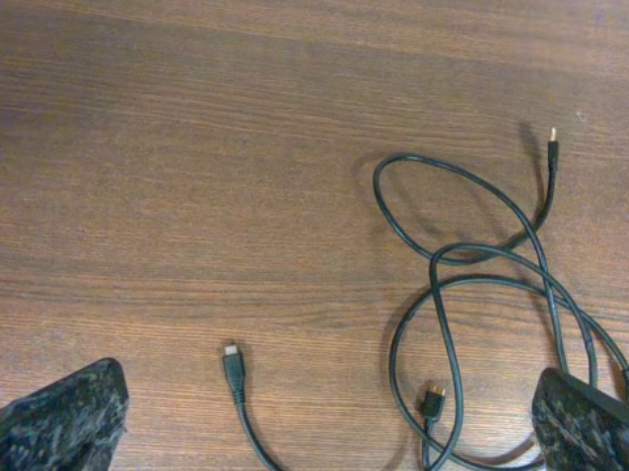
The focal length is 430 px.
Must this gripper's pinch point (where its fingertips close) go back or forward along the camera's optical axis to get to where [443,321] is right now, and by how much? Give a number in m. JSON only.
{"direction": "forward", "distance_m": 0.241}

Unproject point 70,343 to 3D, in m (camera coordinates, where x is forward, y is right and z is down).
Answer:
(0.344, -0.192, 0.085)

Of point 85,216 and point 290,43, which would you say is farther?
point 290,43

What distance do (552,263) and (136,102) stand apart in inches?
16.10

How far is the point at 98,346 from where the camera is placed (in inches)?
13.57

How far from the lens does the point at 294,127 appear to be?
399 mm

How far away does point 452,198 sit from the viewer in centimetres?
39.0

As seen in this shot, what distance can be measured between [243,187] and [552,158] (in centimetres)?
29.5

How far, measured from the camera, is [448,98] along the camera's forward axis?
1.361 ft

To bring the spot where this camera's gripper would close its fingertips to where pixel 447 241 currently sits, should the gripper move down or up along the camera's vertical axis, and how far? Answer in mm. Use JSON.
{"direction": "up", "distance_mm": 29}

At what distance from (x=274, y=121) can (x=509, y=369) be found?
30.5 cm

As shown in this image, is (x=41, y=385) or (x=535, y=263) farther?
(x=535, y=263)

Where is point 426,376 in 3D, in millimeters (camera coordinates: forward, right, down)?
(350, 94, 118)

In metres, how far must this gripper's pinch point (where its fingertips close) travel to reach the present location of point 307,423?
0.269

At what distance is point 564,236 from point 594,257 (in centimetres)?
3.4

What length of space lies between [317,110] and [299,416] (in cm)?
27.1

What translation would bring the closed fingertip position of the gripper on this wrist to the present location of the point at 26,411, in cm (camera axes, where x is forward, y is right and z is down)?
(-2.5, -5.1, -0.6)

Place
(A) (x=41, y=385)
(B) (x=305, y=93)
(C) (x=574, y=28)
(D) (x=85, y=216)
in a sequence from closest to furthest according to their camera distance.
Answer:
(A) (x=41, y=385), (D) (x=85, y=216), (B) (x=305, y=93), (C) (x=574, y=28)

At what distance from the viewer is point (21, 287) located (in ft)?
1.158

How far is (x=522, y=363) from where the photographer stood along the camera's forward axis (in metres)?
0.356

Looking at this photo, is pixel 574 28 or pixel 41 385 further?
pixel 574 28

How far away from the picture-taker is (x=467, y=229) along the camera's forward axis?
383 millimetres

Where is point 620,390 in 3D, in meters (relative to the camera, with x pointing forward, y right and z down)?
(0.354, 0.268, 0.136)

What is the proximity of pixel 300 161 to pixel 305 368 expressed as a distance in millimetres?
181

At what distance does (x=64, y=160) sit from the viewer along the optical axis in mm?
380

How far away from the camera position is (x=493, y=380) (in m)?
0.351

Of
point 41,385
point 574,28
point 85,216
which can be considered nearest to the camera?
point 41,385
